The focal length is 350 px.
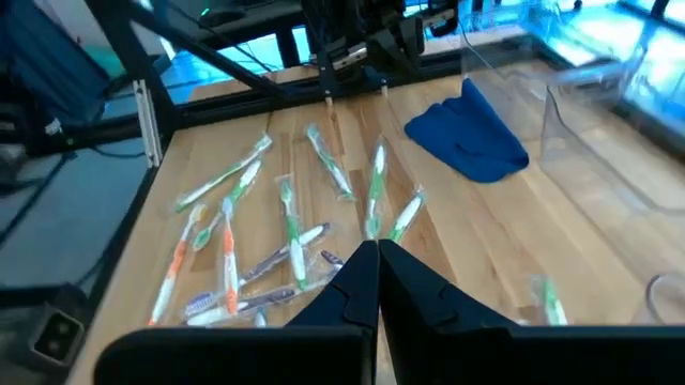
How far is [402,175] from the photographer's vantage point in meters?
0.48

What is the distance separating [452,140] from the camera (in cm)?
52.1

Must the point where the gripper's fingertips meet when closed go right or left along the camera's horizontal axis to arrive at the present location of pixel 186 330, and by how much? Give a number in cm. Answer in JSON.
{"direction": "left", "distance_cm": 2.7}

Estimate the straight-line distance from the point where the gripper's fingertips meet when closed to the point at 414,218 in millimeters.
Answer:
320

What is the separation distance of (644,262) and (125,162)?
0.75 metres

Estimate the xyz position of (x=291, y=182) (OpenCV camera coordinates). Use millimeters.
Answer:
(-85, -15, 504)

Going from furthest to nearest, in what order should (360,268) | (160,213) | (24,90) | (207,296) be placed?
(24,90)
(160,213)
(207,296)
(360,268)

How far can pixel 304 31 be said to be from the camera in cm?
97.4

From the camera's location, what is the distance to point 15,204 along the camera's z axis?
1.67m

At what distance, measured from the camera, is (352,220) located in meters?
0.43

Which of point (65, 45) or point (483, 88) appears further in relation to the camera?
point (65, 45)

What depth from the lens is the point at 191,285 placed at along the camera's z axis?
393mm

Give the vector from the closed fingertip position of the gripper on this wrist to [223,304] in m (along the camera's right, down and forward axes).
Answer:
(-0.140, 0.095, 0.242)

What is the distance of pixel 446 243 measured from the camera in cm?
38.9

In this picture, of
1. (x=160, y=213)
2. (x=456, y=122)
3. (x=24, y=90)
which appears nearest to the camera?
(x=160, y=213)

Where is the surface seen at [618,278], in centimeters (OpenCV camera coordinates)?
(25.8, 8.3, 33.2)

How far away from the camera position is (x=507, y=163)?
1.532 ft

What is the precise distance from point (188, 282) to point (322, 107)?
0.39 m

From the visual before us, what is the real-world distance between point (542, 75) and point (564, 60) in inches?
1.73

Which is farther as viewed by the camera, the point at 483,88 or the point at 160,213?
the point at 483,88

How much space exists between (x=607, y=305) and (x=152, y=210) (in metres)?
0.56

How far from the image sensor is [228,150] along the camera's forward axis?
588mm

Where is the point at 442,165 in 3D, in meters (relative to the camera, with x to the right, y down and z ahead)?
(0.129, -0.038, 0.487)

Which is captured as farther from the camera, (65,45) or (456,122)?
(65,45)

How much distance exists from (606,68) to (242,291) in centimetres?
50.2

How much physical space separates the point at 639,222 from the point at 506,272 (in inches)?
6.44

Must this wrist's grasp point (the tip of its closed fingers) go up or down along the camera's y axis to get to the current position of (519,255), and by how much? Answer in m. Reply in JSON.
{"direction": "down", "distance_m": 0.048}
